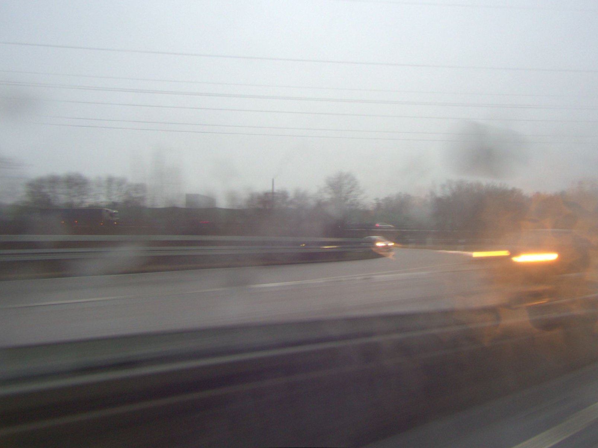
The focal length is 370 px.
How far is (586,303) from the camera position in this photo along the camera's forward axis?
5.93 meters

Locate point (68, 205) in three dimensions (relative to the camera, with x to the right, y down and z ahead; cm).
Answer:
(-932, -71, 1508)

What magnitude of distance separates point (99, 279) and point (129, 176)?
17881 mm

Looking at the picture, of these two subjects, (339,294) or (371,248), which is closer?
(339,294)

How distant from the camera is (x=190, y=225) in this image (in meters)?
19.5

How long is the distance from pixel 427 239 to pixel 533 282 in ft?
111

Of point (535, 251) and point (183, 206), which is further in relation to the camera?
point (183, 206)

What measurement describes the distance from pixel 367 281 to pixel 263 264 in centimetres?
730

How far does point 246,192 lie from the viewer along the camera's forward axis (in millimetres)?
35026

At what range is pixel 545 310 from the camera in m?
5.33

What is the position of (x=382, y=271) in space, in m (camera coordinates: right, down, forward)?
(2.63, 1.44, 11.51)

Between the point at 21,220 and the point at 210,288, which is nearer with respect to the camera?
the point at 210,288

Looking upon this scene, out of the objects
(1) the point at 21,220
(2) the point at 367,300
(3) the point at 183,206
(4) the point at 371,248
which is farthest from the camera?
(4) the point at 371,248

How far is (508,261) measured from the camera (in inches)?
456

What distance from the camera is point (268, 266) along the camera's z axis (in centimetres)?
1597

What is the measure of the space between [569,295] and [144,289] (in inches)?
337

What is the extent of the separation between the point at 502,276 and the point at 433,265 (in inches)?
96.4

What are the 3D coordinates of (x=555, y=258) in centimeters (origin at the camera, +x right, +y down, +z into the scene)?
(760, 99, 1074)

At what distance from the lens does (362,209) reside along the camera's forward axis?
24.4 metres

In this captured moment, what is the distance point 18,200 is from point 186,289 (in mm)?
11668

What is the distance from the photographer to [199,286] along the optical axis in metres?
8.87

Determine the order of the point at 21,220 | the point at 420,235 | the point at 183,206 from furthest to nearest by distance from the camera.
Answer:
the point at 420,235 > the point at 183,206 > the point at 21,220

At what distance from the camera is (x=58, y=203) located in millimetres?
14819
